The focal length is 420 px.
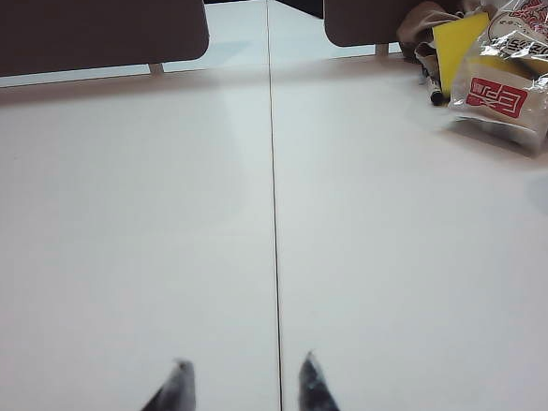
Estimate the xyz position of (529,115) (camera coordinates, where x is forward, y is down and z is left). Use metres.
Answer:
(0.407, -0.088, -0.249)

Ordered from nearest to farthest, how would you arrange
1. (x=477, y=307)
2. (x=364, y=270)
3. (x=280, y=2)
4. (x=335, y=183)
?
(x=477, y=307) < (x=364, y=270) < (x=335, y=183) < (x=280, y=2)

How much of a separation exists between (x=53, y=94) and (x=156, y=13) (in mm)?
216

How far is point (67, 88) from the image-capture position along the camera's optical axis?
0.736m

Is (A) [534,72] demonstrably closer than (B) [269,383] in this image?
No

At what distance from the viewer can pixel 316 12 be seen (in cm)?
111.3

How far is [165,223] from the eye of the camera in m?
0.381

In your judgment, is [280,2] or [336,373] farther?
[280,2]

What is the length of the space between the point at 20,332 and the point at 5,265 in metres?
0.086

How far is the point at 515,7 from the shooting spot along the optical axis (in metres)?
0.469

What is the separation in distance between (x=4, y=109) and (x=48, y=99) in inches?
2.53

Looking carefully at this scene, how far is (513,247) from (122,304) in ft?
0.943

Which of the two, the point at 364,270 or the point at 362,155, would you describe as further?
the point at 362,155

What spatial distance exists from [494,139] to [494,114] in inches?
1.32

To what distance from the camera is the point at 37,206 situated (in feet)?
1.394

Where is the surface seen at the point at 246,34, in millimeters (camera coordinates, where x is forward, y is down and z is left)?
(976, -394, 62)

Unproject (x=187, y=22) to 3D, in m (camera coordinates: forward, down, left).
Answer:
(0.713, -0.306, 0.144)

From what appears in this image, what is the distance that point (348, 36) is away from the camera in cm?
73.3

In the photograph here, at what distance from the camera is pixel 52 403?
24.6 centimetres

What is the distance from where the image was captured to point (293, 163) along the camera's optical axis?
453 mm

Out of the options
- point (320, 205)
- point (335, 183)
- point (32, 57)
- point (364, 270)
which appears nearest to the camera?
point (364, 270)

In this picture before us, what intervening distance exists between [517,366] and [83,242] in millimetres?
329

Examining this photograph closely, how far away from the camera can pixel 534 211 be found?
1.143 feet
